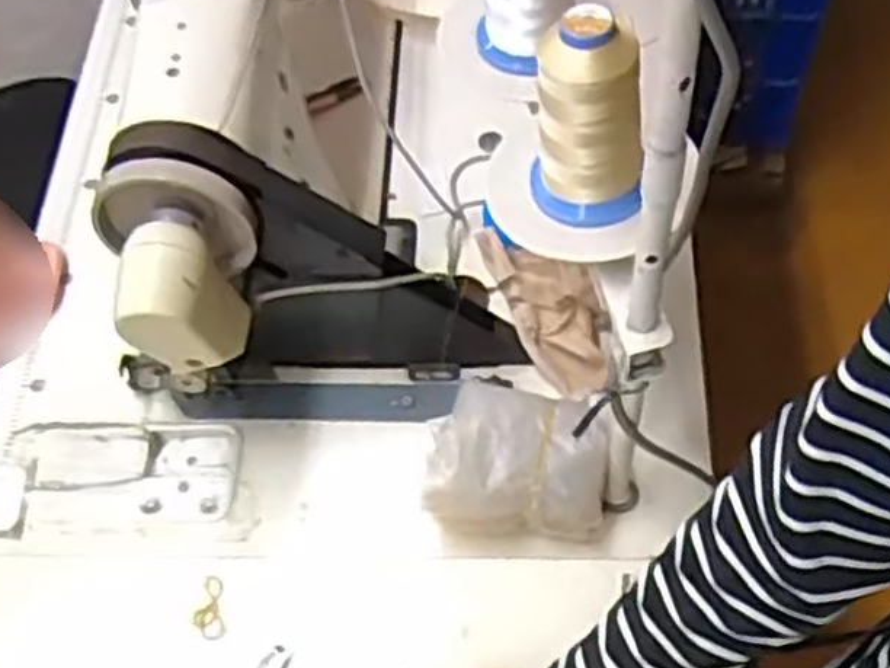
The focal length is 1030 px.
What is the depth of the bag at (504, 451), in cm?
70.8
